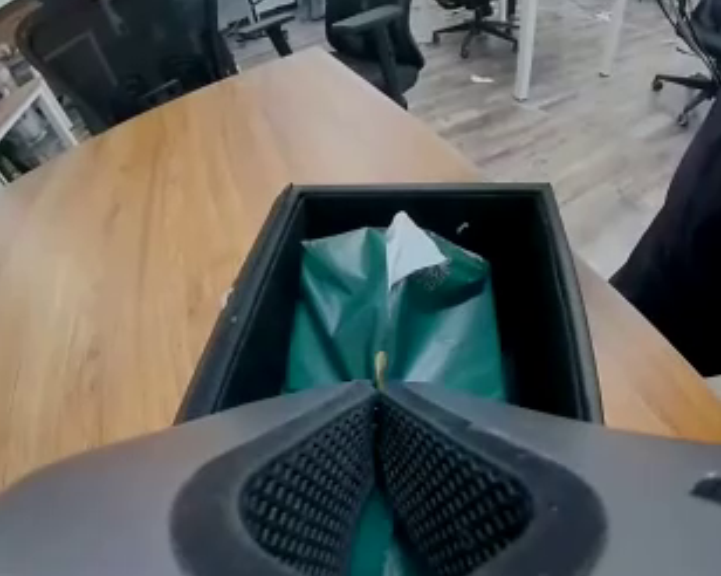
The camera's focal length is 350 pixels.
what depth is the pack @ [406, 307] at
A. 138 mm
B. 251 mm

A

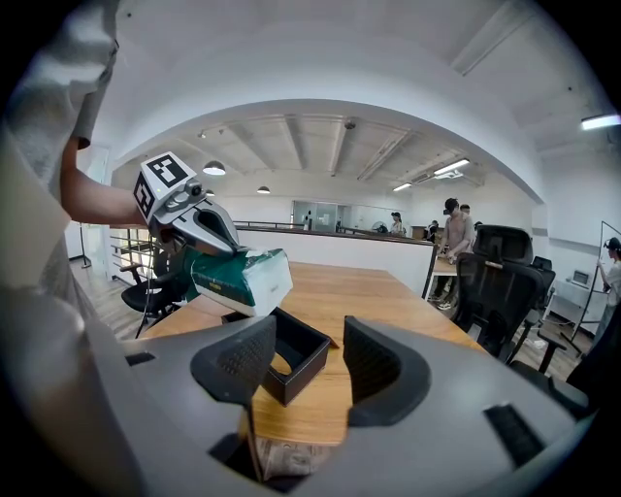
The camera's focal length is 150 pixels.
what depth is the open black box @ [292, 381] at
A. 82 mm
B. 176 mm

B

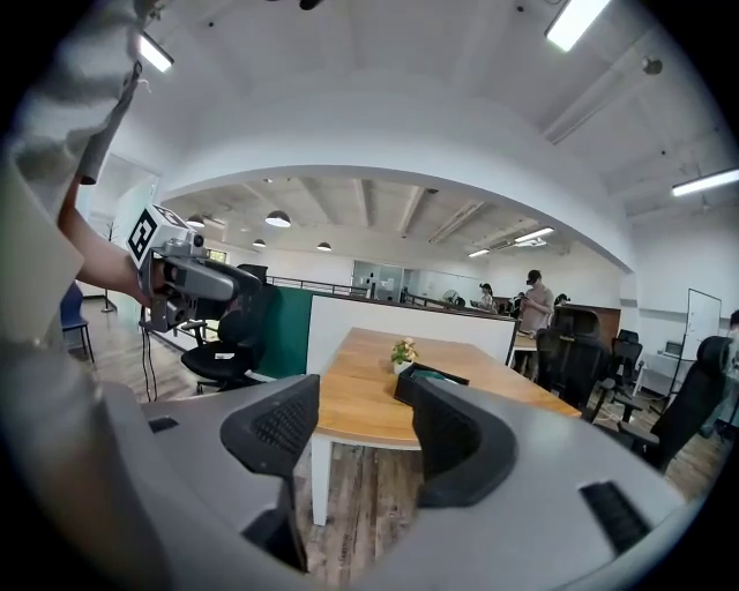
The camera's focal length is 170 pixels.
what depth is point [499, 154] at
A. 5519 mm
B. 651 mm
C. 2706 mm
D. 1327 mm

D

